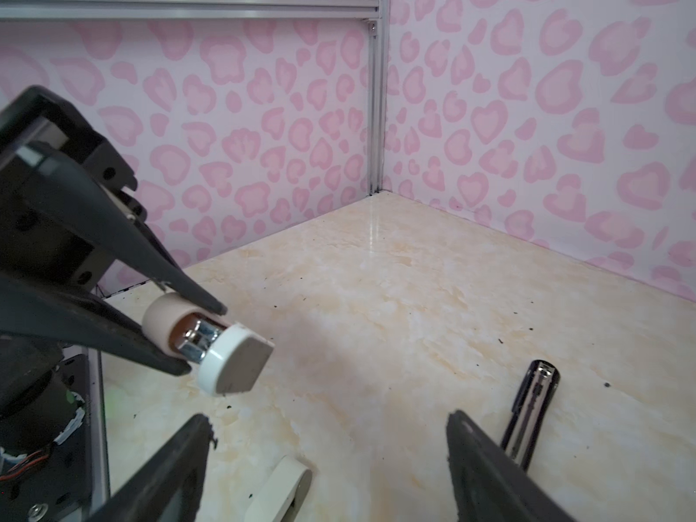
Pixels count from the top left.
Compute the norm of the vector from the black stapler near (534, 397) to the white stapler near (236, 361). Give it in mm. Tell me briefly.
Answer: 312 mm
So how far is the spot at (424, 420) from the spot at (377, 368)? Give it in mm. Tell me briefly.
Answer: They're about 75 mm apart.
please estimate depth for the spot at (424, 420)
Give it in mm. Tell me briefly.
Answer: Its depth is about 314 mm.
If you stretched a string from the spot at (670, 414) straight to the spot at (168, 153), how long would it be? Give it in mm. Tell me briefly.
Answer: roughly 789 mm
Pick the nearer of the black stapler near (534, 397) and the white stapler near (236, 361). Tell me briefly.
Answer: It looks like the white stapler is nearer.
What distance is there between the spot at (433, 202) and the spot at (630, 248)? Give it in mm. Tell me briefly.
Answer: They're about 375 mm apart.
Estimate the distance from the camera to the spot at (508, 352). Give it in mm. Tell me briefly.
Answer: I'd estimate 384 mm.
Could you estimate how far the spot at (670, 414) is from the camera? Give it in mm. Tell me briefly.
Answer: About 320 mm.
